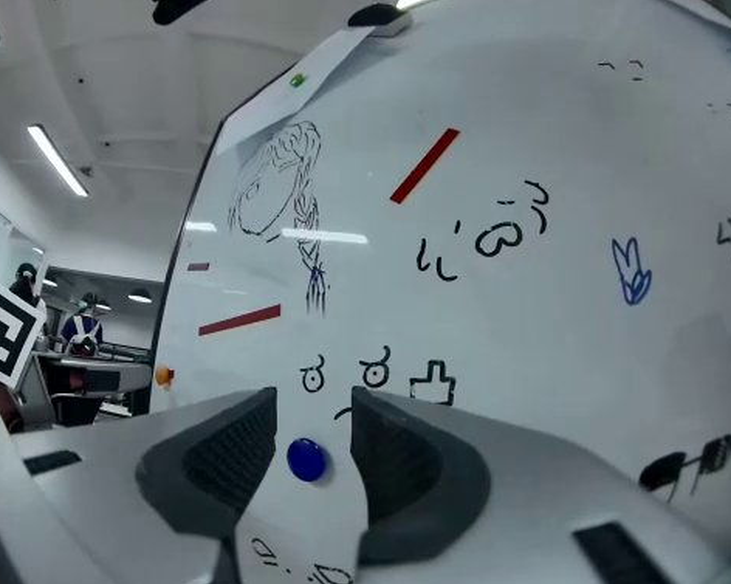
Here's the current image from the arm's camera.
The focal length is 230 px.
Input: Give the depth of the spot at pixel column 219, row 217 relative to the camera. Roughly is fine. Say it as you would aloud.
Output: Twenty-eight centimetres
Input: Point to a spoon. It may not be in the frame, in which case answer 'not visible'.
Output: not visible
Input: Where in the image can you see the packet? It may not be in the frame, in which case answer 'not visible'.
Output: not visible
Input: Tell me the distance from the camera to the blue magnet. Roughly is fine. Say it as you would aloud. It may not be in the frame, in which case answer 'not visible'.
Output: Thirteen centimetres
